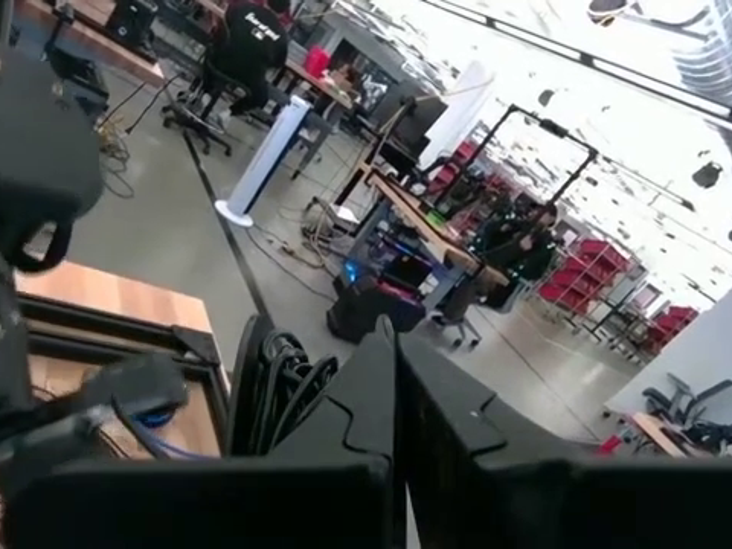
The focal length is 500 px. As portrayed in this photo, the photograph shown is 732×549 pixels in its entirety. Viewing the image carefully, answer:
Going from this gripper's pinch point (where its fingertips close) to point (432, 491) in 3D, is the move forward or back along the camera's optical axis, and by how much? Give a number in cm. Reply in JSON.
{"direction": "back", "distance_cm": 3.6}

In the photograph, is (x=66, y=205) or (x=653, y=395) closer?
(x=66, y=205)

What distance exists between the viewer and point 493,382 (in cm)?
376.2

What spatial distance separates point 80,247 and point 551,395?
3833 millimetres

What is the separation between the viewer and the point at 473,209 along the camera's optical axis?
3811 mm

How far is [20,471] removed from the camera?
0.181 m

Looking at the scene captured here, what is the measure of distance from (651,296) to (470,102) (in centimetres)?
282.4

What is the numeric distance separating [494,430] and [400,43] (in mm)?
5410

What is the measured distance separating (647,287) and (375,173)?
10.981ft

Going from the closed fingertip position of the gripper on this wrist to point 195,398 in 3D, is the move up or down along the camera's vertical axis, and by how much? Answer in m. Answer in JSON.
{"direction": "down", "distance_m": 0.135}

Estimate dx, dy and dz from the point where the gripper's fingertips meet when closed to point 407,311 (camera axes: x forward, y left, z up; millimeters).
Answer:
(2823, -238, -202)

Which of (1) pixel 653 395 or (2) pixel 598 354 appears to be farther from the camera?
(2) pixel 598 354

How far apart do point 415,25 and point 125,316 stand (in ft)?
16.455

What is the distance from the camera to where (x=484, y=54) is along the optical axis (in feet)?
15.801

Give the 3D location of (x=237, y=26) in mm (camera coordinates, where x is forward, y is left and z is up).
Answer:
(3514, 948, 1816)

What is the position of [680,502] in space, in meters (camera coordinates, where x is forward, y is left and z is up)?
(0.035, -0.022, -0.016)

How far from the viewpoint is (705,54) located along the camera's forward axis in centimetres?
335.5

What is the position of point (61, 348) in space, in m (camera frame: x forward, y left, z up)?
(0.509, 0.328, -0.080)

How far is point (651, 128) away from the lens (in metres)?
4.845

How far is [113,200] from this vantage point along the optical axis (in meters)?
2.517

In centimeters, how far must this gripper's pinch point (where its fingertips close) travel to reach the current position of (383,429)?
4.6

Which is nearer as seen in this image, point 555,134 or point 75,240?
point 75,240

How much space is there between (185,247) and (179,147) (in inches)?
59.22

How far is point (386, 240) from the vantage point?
11.145 feet

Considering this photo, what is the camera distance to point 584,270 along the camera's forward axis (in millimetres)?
5341

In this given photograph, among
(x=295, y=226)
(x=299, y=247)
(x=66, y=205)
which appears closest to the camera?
(x=66, y=205)

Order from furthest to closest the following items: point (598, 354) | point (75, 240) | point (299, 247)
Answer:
point (598, 354), point (299, 247), point (75, 240)
